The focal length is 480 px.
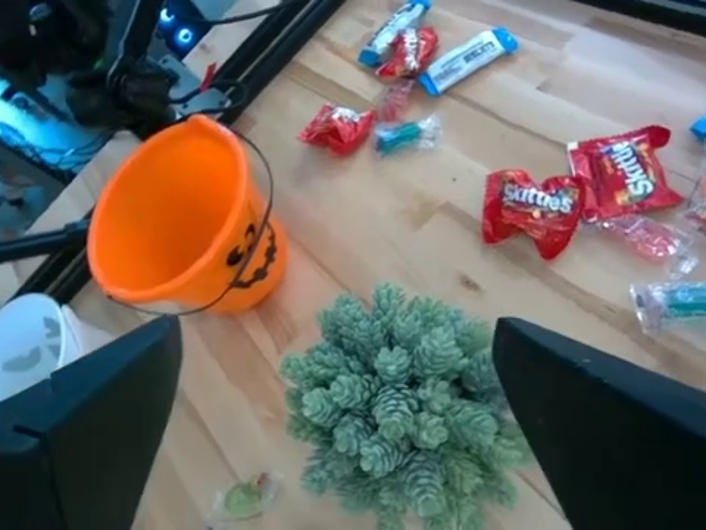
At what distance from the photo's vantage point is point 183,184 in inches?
18.10

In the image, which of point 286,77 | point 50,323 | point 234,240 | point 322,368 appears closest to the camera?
point 322,368

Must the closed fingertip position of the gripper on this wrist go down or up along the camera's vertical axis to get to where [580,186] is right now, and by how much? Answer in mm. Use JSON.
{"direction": "up", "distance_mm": 77}

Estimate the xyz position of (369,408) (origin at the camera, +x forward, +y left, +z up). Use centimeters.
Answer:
(26.8, -0.9, -7.9)

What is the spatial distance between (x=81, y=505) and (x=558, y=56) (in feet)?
1.671

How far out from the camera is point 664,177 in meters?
0.373

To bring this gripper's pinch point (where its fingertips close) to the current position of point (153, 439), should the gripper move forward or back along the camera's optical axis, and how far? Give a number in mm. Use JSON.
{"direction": "back", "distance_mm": 22}

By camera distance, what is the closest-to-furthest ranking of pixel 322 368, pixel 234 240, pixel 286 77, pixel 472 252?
pixel 322 368, pixel 234 240, pixel 472 252, pixel 286 77

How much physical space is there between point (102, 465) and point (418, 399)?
20.9 centimetres

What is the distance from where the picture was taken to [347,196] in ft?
1.598

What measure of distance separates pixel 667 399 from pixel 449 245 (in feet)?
1.171

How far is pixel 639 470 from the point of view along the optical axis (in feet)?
0.244

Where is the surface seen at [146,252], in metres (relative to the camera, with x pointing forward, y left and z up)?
(0.449, 0.201, 0.012)

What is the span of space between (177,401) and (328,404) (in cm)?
26.6

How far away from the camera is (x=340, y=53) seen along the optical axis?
0.572 meters

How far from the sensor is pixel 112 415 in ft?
0.230

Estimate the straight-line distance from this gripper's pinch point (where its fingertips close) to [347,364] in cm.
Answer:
18.0

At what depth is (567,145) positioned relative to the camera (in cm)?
42.3

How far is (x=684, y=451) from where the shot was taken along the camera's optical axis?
6.7 cm

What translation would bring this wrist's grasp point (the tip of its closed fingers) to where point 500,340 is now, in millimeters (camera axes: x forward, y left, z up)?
(0, -33, 1)

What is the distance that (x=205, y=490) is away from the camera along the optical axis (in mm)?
420

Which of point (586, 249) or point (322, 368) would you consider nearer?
point (322, 368)

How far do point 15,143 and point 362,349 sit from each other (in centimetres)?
165.2

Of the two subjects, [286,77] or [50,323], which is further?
[286,77]

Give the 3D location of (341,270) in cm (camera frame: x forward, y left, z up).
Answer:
(45.7, 1.2, -0.5)

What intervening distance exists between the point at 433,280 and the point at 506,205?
3.33 inches

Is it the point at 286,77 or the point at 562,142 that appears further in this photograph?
the point at 286,77
